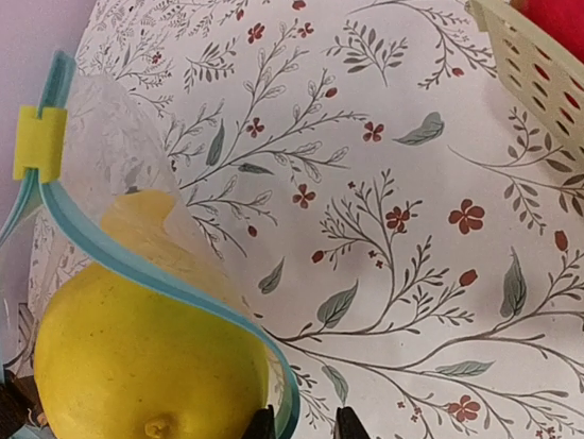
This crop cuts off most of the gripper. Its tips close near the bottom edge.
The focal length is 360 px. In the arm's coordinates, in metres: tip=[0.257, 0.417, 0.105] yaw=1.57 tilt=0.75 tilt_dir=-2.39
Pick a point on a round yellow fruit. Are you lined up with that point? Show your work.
Round yellow fruit: at (152, 386)
Spot straight below the gripper: (303, 422)
Offset right in the image: about -0.021 m
Offset up in the image: about 0.015 m
Image right, in the arm's axes = (cos(yaw), sin(yaw)) = (cos(1.57), sin(1.57)) = (0.001, 1.000)
Image up, in the arm's axes = (-sin(yaw), cos(yaw)) = (-1.000, 0.001)
Move = offset right * image right + offset up * image up = -0.021 * (0.001, 1.000) + 0.015 * (-1.000, 0.001) = (-0.015, -0.021) m
Goal = tip + move = (0.257, 0.417) + (-0.015, -0.021) = (0.242, 0.396) m
Length of the move = sqrt((-0.015)^2 + (-0.021)^2) = 0.026 m
Lined up (within 0.02 m)? 0.026 >= 0.02, so no
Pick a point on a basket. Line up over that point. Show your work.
Basket: at (571, 102)
Spot straight below the gripper: (303, 422)
Offset right in the image: about 0.083 m
Offset up in the image: about 0.095 m
Image right, in the arm's axes = (cos(yaw), sin(yaw)) = (cos(1.57), sin(1.57)) = (0.001, 1.000)
Image up, in the arm's axes = (-sin(yaw), cos(yaw)) = (-1.000, 0.001)
Move = offset right * image right + offset up * image up = 0.083 * (0.001, 1.000) + 0.095 * (-1.000, 0.001) = (-0.095, 0.083) m
Goal = tip + move = (0.257, 0.417) + (-0.095, 0.083) = (0.162, 0.500) m
Length of the move = sqrt((-0.095)^2 + 0.083^2) = 0.126 m
Lined up already (within 0.02 m)? 0.126 >= 0.02, so no
